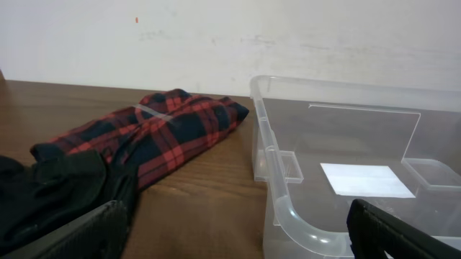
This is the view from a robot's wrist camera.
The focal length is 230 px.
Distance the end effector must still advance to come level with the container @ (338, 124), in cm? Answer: About 28.4 cm.
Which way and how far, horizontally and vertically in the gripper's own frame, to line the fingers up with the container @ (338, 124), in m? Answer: It's 0.178 m to the right and 0.092 m down.
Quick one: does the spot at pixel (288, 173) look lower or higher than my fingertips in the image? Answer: The spot at pixel (288, 173) is higher in the image.
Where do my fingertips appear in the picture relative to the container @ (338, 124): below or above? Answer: The fingertips appear below the container @ (338, 124) in the picture.
